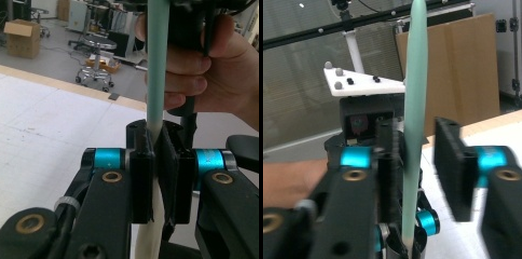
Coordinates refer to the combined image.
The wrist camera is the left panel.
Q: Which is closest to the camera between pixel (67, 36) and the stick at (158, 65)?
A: stick at (158, 65)
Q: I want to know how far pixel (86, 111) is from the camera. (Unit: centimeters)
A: 46.2
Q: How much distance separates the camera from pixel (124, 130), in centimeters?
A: 43.1
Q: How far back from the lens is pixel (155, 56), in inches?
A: 3.3
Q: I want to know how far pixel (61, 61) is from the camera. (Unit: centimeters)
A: 285.0
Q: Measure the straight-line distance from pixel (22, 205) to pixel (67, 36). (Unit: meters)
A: 4.084
